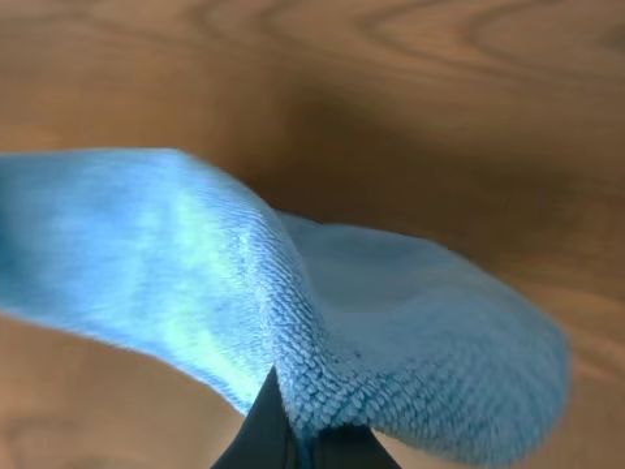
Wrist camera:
Point (11, 33) has a depth from the camera of fifty-six centimetres.
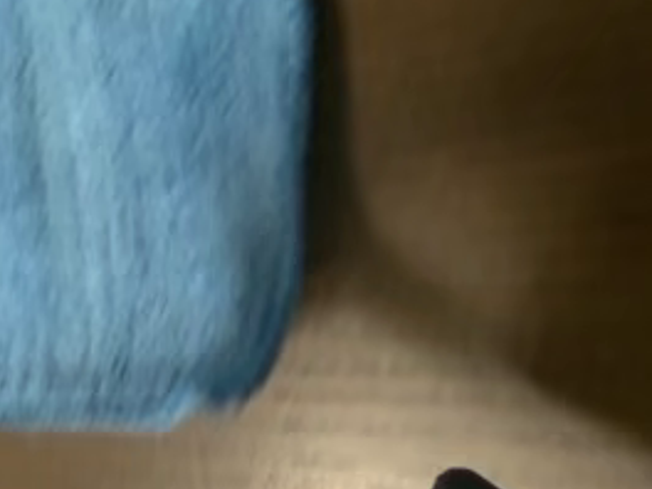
Point (534, 485) has a depth from the camera of twelve centimetres.
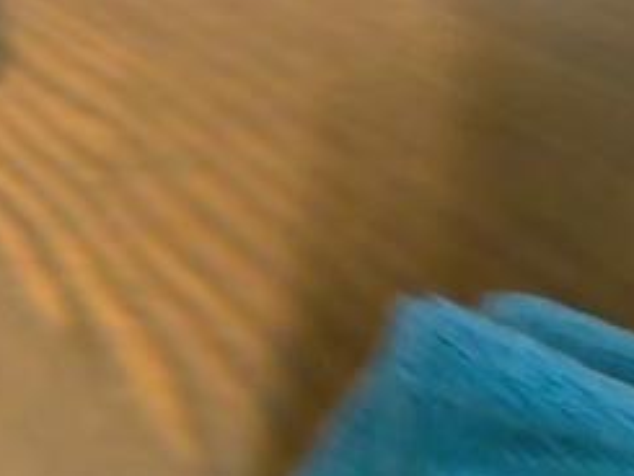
Point (363, 107) has a depth from the camera of twenty-four centimetres.
